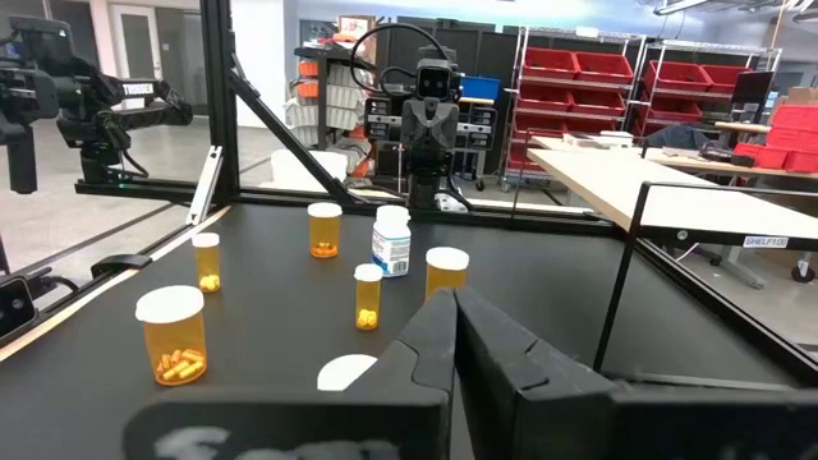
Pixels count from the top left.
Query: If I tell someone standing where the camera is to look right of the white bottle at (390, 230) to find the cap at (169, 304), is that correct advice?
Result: no
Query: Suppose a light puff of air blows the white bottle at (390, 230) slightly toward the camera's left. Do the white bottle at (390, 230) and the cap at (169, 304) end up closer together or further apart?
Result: closer together
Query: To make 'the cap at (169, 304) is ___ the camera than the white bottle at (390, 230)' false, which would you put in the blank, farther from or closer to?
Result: farther from
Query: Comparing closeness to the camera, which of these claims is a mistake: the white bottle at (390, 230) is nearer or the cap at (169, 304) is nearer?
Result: the white bottle is nearer
